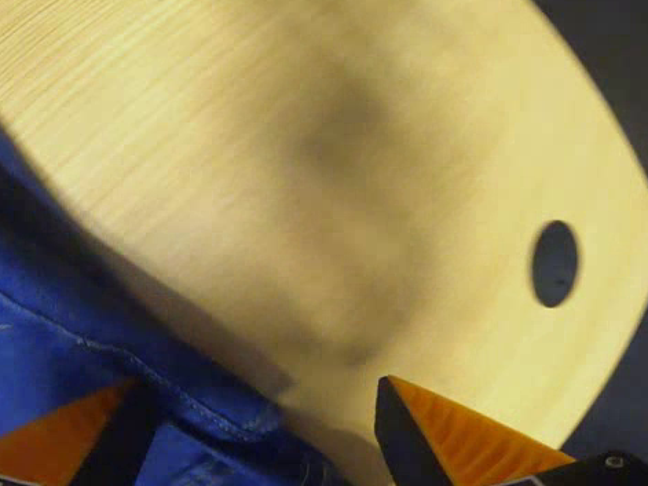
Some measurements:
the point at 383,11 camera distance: 16.7 centimetres
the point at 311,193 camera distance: 15.4 centimetres
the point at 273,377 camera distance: 15.4 centimetres
